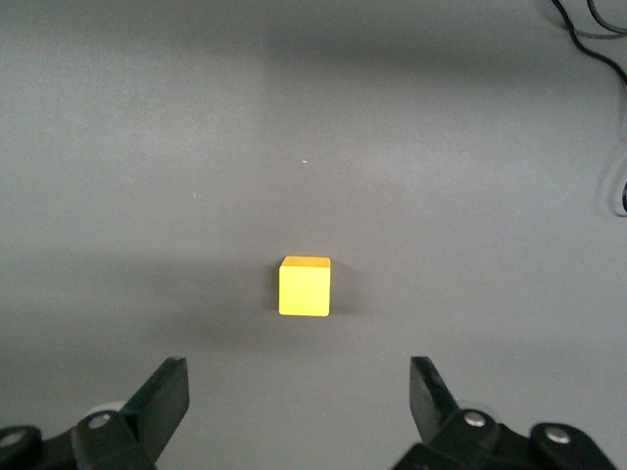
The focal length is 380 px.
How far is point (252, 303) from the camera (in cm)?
42.6
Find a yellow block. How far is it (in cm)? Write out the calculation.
Location: (304, 274)
Edges: (279, 285), (329, 286)
Size in pixels = sqrt((329 - 279)^2 + (286 - 285)^2) = 50 px
Real size ≈ 4.9 cm
Depth = focal length * real size / size in pixels = 380 * 4.9 / 50 = 37.2 cm
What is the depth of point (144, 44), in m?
0.386
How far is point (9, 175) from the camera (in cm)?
41.0
